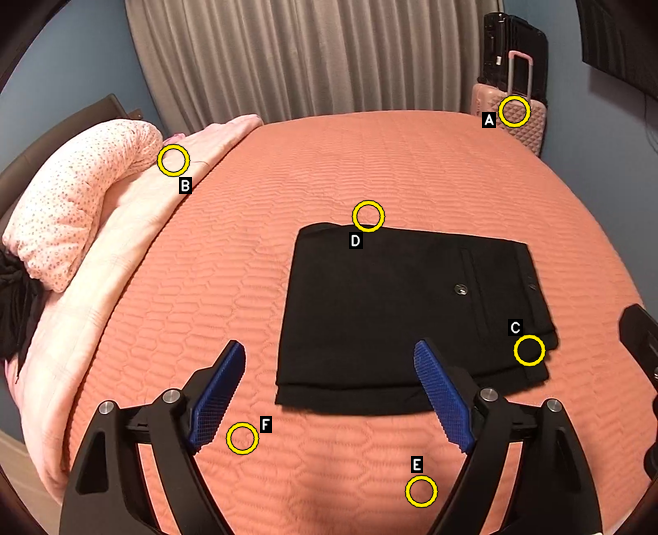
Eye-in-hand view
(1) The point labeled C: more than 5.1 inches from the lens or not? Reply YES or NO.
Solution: YES
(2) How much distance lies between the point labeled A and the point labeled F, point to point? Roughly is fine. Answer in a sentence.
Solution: The distance from the point labeled A to the point labeled F is 66 inches.
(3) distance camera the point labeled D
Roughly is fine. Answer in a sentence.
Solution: From where the picture was taken, the point labeled D is about 19 inches away.
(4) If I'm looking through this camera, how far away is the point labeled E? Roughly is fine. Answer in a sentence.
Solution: The point labeled E has a depth from the camera of 8 inches.
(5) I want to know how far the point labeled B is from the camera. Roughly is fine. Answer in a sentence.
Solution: From the lens, the point labeled B is about 32 inches away.
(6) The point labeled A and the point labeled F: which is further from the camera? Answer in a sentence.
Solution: Given the point labeled A and the point labeled F, the farther one from the lens is the point labeled A.
